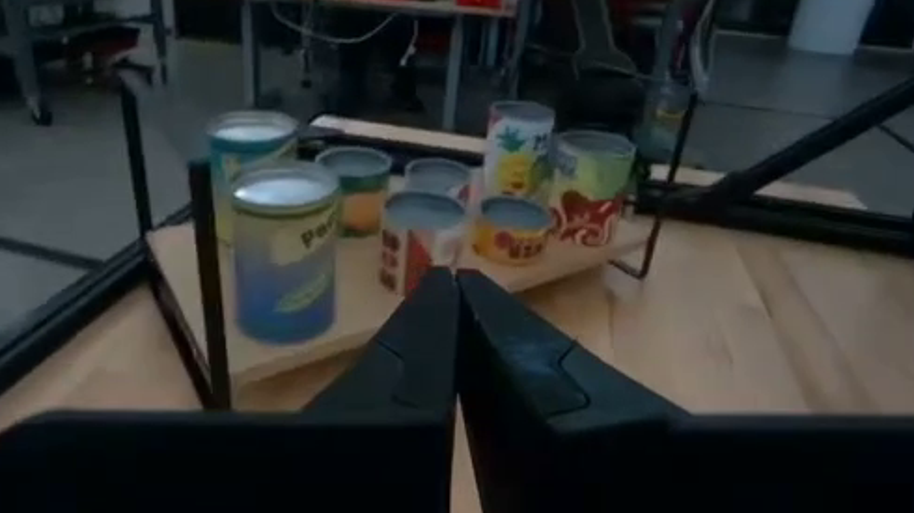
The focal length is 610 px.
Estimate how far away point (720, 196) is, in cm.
68.2
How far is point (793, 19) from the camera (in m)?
4.938
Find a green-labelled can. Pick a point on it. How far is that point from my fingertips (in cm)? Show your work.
Where the fingertips would meet: pixel (464, 304), depth ~ 11.0 cm
Green-labelled can: pixel (360, 165), depth ~ 51.2 cm
Forward = object depth - fingertip depth = 51.2 - 11.0 = 40.2 cm
Right of the fingertips ~ -5.0 cm
Down from the fingertips ~ -4.8 cm
Total distance = sqrt(forward**2 + right**2 + down**2) = sqrt(40.2**2 + (-5.0)**2 + (-4.8)**2) = 40.8 cm
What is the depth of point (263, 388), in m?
0.401
